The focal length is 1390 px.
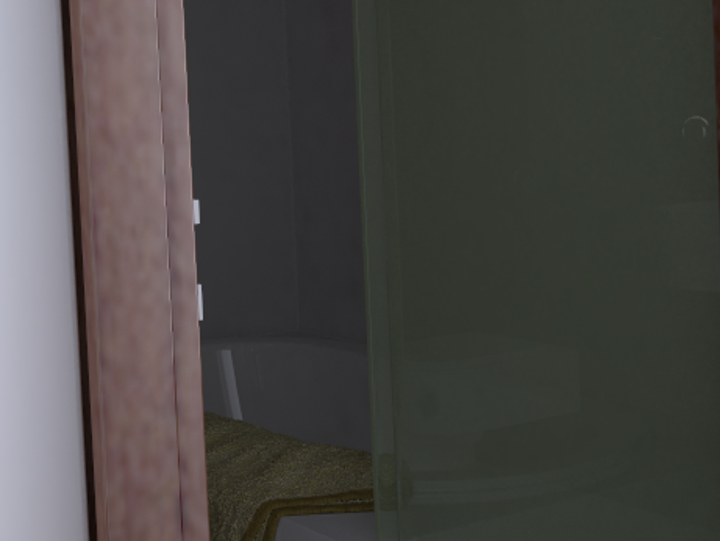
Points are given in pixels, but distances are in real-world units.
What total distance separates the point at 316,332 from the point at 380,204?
204 cm

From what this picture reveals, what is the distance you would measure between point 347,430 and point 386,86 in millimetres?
1749

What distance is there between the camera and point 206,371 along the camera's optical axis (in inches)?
153

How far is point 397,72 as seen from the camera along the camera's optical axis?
211 cm

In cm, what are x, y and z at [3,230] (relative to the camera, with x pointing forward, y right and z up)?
(93, -24, 3)

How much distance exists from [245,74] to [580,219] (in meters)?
2.39

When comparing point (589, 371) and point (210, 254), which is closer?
point (589, 371)

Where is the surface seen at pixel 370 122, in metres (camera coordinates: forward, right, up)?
(2.15, 0.02, 0.23)

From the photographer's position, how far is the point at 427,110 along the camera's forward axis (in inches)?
81.0

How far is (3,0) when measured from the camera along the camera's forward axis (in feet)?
3.00

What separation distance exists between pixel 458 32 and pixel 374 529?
85 cm

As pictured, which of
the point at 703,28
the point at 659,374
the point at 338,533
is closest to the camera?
the point at 703,28

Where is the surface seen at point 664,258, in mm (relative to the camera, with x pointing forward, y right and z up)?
(1723, 365, 16)

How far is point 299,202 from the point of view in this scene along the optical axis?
13.7 feet

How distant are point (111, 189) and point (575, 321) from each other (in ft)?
3.45

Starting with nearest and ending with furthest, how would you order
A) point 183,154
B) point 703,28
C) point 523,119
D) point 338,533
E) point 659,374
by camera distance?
point 183,154, point 703,28, point 659,374, point 523,119, point 338,533

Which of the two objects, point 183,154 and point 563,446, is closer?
point 183,154

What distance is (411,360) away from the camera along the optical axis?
216cm

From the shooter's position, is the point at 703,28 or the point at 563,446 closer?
the point at 703,28

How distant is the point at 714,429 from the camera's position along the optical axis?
169 centimetres

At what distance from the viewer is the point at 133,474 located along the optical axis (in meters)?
0.94

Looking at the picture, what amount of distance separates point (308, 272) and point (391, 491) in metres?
1.99

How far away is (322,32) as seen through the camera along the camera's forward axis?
3986 mm
